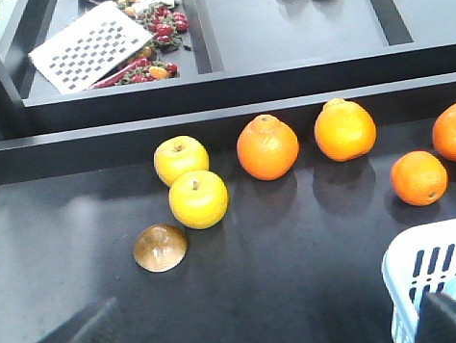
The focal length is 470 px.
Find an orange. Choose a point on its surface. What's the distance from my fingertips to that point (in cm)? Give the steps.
Where the fingertips would meet: at (272, 327), depth ≈ 12.0 cm
Orange: at (344, 127), depth ≈ 69.0 cm
Forward = object depth − fingertip depth = 69.0 − 12.0 = 57.0 cm
Right of the fingertips ≈ 10.7 cm
Down from the fingertips ≈ -14.8 cm
Total distance = √(forward² + right² + down²) = √(57.0² + 10.7² + (-14.8)²) = 59.9 cm
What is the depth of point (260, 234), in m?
0.664
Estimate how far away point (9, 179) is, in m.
0.756
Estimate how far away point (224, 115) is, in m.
0.741
